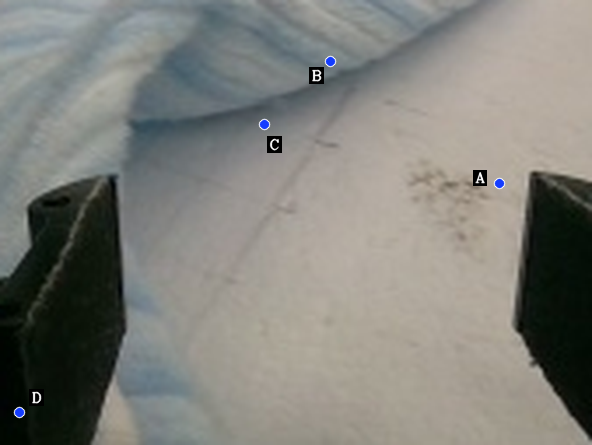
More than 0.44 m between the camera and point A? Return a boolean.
False
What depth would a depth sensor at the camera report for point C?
0.200 m.
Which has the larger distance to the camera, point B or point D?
Point B.
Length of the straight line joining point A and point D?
0.140 m.
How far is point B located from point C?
0.024 m.
